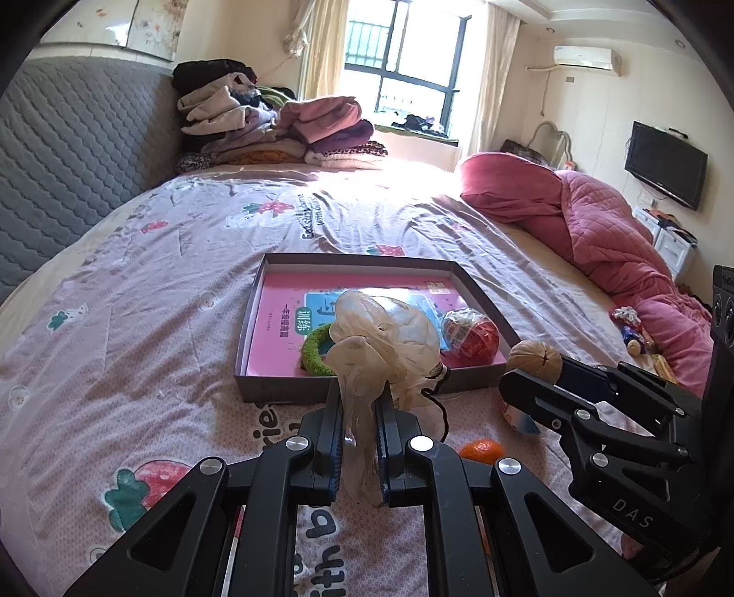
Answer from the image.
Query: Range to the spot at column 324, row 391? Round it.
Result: Depth: 23 cm.
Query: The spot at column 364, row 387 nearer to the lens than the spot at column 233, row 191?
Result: Yes.
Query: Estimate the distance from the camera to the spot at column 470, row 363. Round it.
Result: The spot at column 470, row 363 sits about 28 cm away.
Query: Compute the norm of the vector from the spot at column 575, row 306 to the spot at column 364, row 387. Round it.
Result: Around 55 cm.
